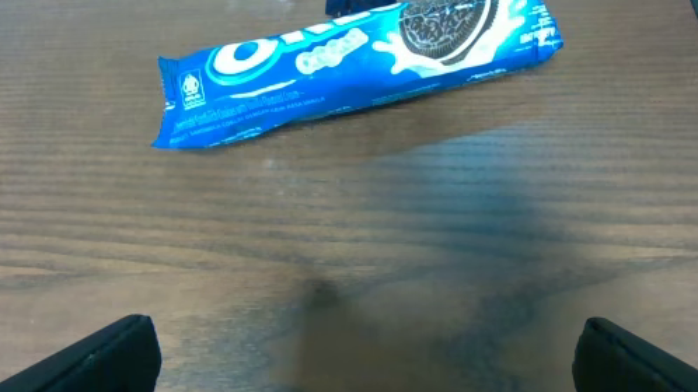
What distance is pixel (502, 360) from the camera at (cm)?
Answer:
~16.8 centimetres
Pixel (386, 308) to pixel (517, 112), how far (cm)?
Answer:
~11.3 centimetres
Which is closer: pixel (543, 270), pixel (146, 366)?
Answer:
pixel (146, 366)
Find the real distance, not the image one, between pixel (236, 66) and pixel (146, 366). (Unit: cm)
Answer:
~13.3 centimetres
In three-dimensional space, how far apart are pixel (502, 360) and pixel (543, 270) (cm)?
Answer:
~3.9 centimetres
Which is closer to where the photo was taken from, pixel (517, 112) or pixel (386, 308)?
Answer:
pixel (386, 308)
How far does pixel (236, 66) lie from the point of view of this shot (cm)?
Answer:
~19.3 centimetres
